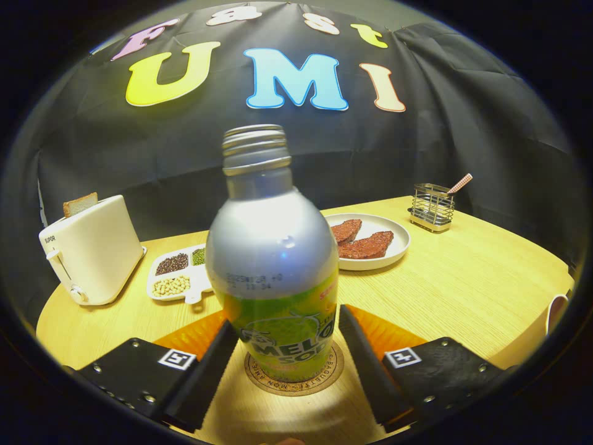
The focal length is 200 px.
[INFO] bottle position in the image: <273, 259>
[INFO] lens-to-pixel <403, 130> distance: 67 cm.
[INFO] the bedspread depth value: No bedspread in view.
